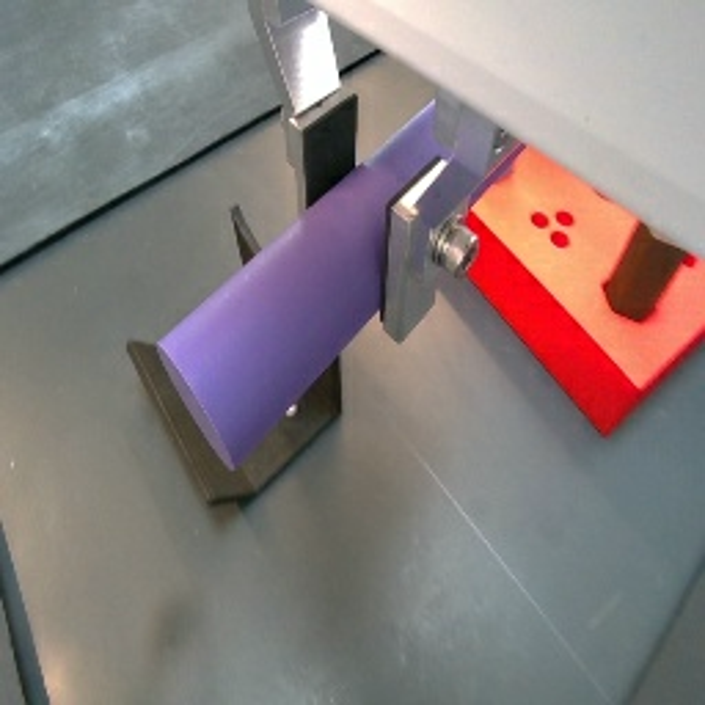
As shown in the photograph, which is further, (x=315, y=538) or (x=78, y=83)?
(x=78, y=83)

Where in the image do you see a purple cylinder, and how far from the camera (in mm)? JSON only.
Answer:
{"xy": [287, 320], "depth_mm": 121}

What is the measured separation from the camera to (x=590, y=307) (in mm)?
297

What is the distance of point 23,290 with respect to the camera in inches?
15.21

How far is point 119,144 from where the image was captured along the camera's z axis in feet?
1.408

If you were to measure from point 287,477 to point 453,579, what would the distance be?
0.120 m

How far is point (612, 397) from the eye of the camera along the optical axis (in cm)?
28.8

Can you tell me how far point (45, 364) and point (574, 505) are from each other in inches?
16.13

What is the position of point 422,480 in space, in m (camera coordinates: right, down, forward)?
(0.054, 0.066, 0.297)

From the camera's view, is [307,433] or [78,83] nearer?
[307,433]

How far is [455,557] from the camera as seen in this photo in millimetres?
273

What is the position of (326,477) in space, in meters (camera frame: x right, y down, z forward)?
(-0.013, 0.066, 0.300)

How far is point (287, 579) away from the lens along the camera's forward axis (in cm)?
27.0

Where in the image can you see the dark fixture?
(238,469)

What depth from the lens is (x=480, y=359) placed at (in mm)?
340

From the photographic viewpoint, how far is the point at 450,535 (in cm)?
27.9

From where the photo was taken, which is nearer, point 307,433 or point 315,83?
point 315,83

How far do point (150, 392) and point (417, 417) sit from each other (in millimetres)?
189

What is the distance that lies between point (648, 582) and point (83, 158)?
1.742 ft
